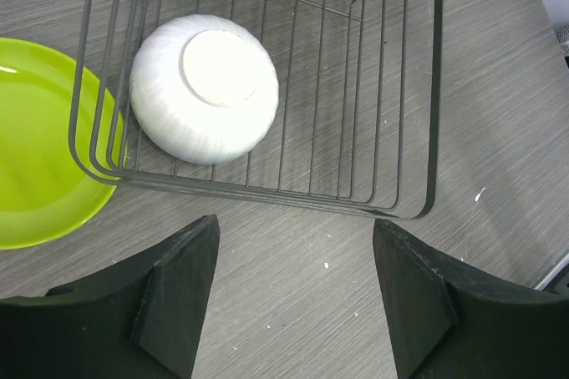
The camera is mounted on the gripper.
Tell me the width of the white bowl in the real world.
around 10.4 centimetres
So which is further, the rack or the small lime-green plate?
the rack
